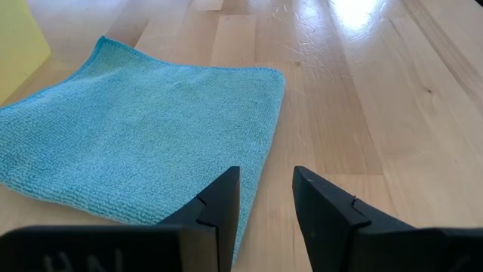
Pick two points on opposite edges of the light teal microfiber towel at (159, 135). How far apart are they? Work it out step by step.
True size ≈ 20.0 cm
Opposite edges: (22, 100), (263, 162)
Apparent size = √((263 - 22)² + (162 - 100)²) = 249 px
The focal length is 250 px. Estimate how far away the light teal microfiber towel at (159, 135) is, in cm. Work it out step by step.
Depth = focal length × true size / apparent size = 250 × 20.0 / 249 = 20.1 cm
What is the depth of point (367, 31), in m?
0.290
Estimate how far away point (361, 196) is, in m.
0.167
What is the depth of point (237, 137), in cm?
19.1
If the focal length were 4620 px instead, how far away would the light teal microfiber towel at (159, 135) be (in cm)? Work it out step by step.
Depth = focal length × true size / apparent size = 4620 × 20.0 / 249 = 371.1 cm
